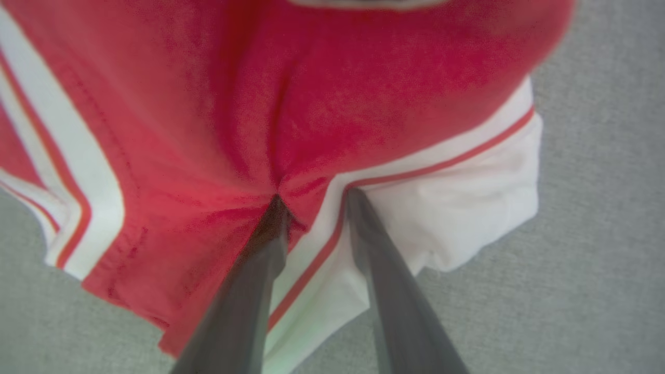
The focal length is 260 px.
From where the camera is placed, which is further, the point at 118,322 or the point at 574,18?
the point at 118,322

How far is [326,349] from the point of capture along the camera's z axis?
106mm

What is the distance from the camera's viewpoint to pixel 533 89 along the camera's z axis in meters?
0.092

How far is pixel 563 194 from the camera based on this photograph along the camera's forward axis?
9.6cm

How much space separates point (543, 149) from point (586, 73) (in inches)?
1.34

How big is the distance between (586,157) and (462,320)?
8.2 cm

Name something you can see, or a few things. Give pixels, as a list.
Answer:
- crumpled garment (364, 93)

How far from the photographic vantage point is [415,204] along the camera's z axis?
0.097 m

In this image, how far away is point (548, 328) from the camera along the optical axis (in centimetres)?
10.4

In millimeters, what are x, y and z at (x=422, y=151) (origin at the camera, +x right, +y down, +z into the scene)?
(36, -11, 99)

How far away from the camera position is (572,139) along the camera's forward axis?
0.094m

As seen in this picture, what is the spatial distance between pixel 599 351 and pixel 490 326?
6.1 cm

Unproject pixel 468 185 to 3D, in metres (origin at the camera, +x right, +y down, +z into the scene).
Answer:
(0.054, 0.003, 0.099)

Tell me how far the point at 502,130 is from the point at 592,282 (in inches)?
3.09

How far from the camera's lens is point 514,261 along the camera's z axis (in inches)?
3.93

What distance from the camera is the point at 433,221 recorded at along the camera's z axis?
0.095 meters
